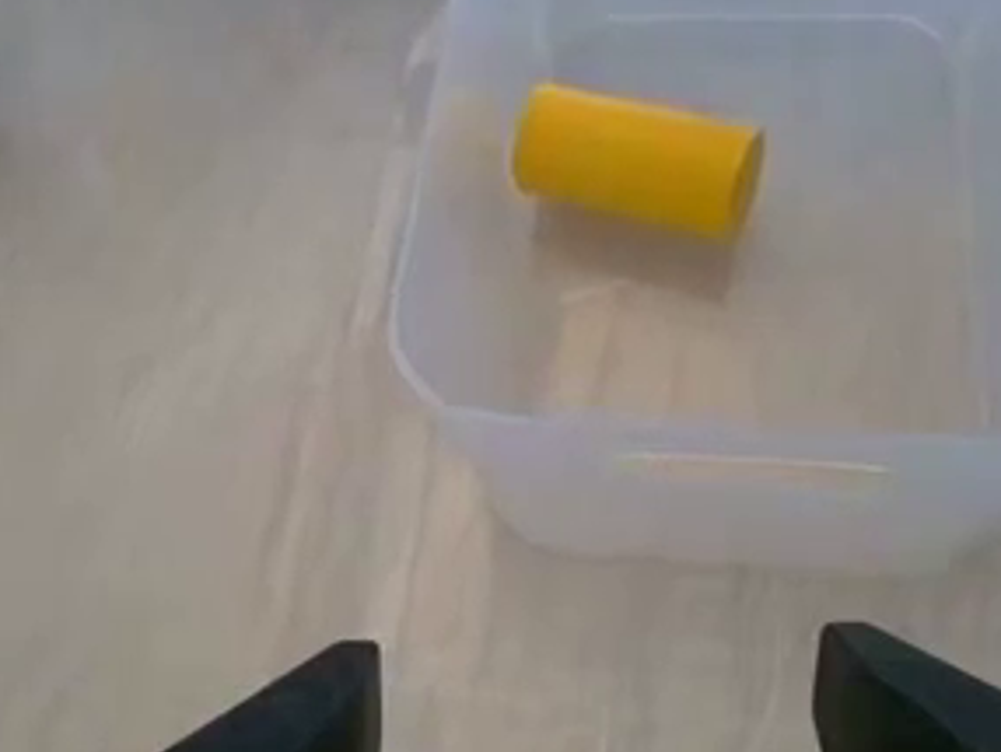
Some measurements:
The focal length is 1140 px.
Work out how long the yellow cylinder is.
6.2 centimetres
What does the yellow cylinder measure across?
2.9 centimetres
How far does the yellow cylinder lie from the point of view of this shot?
29.0 centimetres
